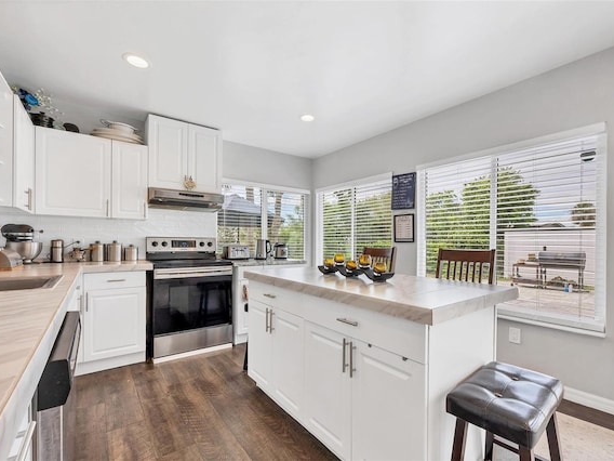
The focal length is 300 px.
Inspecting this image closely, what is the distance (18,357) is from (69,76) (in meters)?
2.93

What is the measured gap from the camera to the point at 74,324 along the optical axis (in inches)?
46.6

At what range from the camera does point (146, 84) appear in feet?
9.00

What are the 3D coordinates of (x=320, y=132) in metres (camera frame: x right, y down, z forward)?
(0.18, -1.26, 3.88)

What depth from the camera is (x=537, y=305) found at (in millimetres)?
2416

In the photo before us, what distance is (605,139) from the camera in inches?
82.1

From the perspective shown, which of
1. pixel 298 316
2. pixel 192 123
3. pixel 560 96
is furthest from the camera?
pixel 192 123

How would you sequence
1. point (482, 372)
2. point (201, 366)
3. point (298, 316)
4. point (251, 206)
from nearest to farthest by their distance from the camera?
point (482, 372) → point (298, 316) → point (201, 366) → point (251, 206)

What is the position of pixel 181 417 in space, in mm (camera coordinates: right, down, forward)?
(-857, 1273, 2098)

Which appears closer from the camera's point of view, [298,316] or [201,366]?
[298,316]

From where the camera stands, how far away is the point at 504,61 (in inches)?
88.9

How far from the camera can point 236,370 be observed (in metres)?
2.83

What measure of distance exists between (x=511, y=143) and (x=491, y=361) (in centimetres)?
198

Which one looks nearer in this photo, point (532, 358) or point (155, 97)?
point (532, 358)

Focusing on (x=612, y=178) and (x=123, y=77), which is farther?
(x=123, y=77)

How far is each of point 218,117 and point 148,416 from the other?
2.86 m

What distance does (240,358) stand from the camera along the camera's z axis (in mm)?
3125

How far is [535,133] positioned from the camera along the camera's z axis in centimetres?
245

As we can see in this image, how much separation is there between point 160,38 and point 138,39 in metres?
0.16

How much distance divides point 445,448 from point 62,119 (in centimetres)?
414

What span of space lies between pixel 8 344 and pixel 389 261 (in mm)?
2448

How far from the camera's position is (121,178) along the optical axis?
3192mm

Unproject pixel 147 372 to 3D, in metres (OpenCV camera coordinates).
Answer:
(-1.46, 1.30, 2.83)
